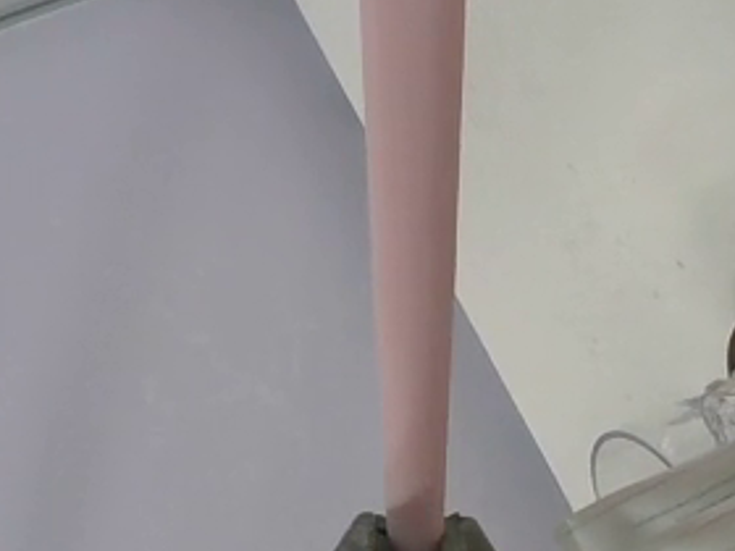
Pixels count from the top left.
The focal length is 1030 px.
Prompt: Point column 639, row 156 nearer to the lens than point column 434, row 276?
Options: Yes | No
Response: No

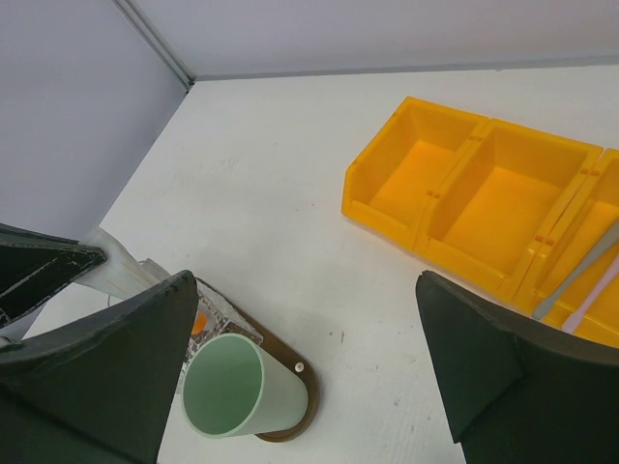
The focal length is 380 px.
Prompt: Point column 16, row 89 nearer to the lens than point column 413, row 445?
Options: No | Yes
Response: No

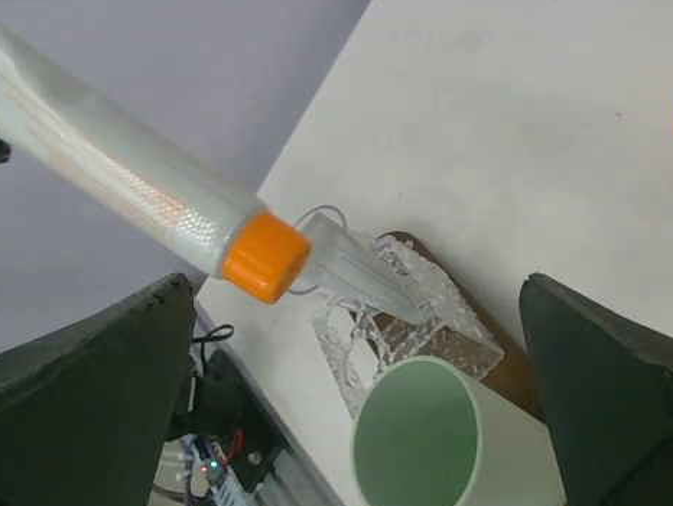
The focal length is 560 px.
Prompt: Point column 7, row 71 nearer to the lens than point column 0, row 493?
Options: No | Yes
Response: No

